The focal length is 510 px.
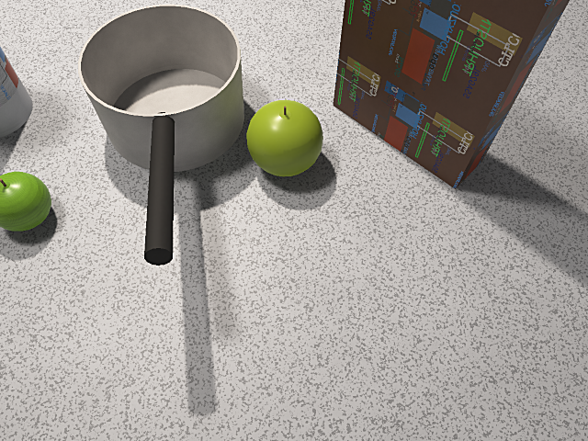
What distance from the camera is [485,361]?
0.473 meters

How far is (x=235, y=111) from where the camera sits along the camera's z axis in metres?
0.566

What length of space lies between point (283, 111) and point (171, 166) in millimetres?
137

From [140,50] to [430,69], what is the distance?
1.140 ft

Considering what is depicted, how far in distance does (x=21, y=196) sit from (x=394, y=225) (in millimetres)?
378

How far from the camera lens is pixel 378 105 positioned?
1.872ft

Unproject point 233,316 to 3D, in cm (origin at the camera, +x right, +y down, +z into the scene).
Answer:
(-5.8, 9.3, 49.1)

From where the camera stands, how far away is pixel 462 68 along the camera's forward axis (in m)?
0.458

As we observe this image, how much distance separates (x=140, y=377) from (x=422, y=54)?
39.6 cm

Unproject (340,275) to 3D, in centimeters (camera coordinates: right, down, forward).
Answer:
(4.7, 5.5, 51.5)

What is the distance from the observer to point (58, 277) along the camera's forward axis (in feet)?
1.671

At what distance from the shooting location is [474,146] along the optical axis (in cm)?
50.8

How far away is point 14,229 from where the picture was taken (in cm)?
50.9

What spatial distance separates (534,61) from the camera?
45.6cm

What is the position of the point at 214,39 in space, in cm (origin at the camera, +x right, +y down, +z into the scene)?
(-9.3, -21.3, 59.9)

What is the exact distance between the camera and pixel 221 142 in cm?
57.4
